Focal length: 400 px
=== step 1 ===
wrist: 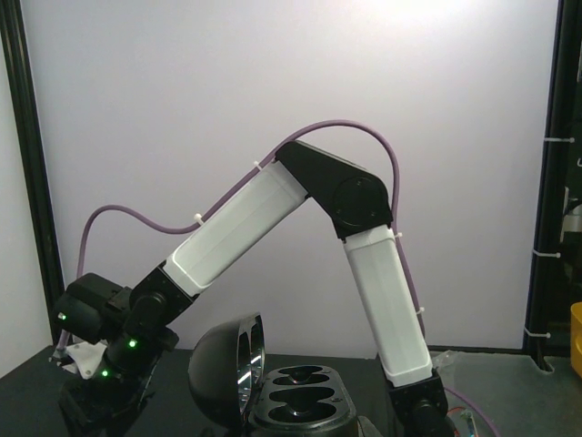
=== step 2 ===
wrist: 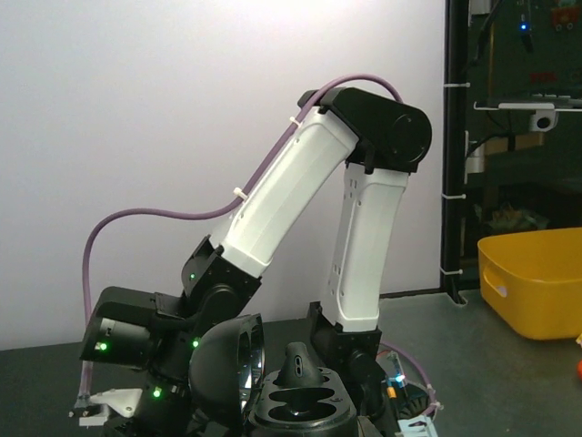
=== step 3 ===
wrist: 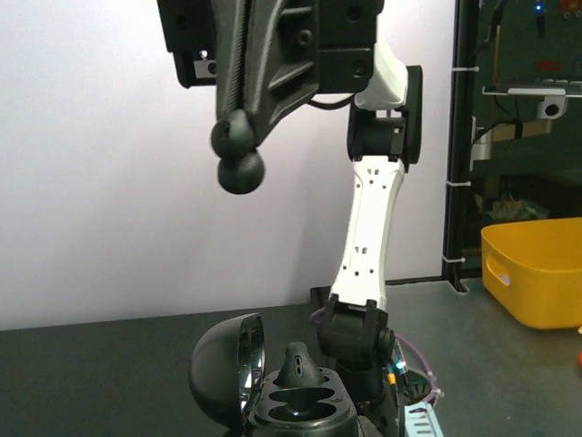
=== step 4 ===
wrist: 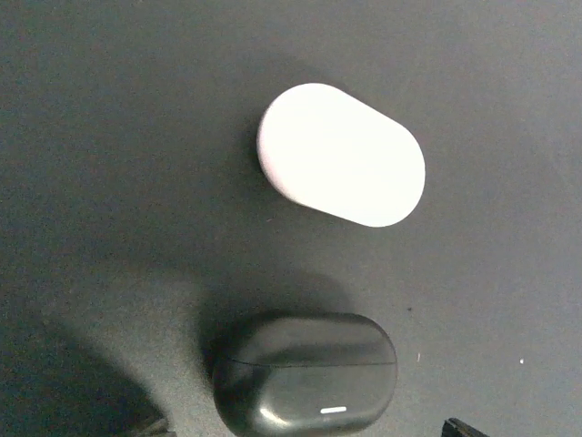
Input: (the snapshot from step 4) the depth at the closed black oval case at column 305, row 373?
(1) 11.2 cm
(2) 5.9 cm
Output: (1)
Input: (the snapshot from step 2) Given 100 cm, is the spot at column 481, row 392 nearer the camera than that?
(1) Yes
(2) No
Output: (1)
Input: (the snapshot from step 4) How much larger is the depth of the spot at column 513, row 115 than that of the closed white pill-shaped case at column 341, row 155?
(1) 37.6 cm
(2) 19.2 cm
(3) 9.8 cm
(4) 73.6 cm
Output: (3)
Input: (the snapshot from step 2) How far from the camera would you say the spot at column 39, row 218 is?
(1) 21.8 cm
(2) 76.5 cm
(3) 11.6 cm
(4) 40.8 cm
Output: (2)
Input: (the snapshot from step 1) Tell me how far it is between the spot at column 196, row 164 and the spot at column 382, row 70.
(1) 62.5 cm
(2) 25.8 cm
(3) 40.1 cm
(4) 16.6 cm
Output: (3)
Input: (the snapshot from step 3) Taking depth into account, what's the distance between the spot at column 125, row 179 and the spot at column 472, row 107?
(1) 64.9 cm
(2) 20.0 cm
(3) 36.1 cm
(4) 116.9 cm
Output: (1)
